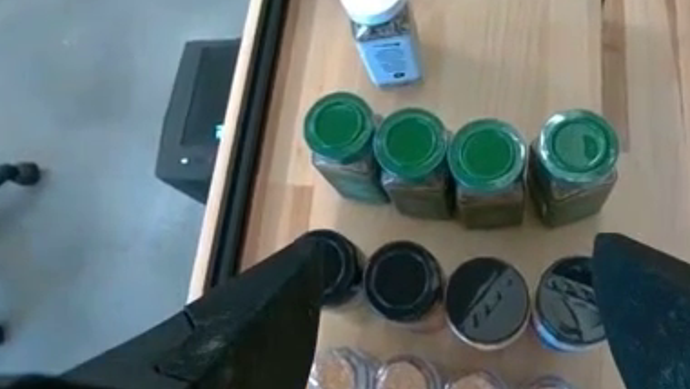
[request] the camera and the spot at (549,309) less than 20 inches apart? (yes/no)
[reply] Yes.
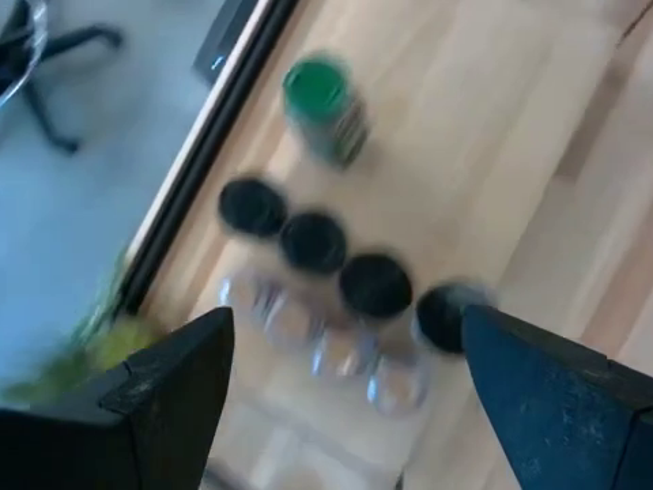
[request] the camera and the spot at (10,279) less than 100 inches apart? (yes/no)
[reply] Yes.
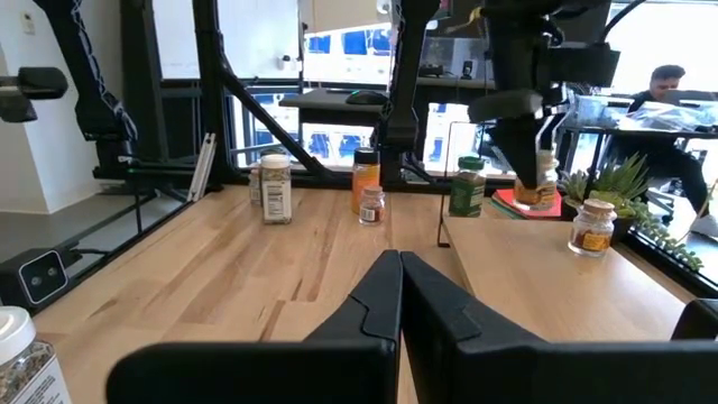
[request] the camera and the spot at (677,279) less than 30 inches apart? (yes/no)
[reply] Yes.
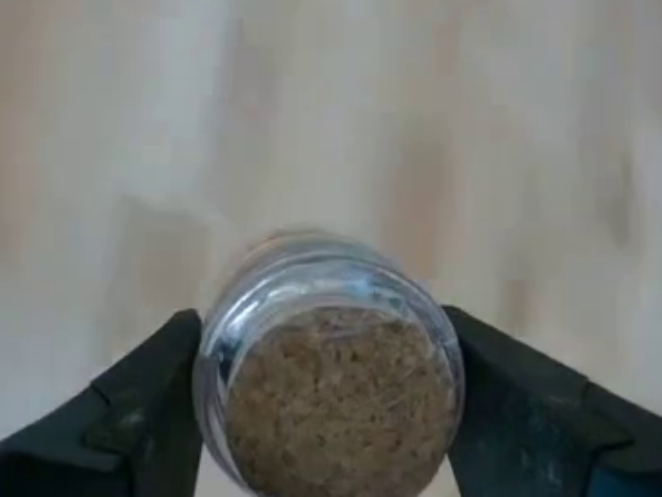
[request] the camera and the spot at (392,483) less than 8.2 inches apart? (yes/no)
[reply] Yes.
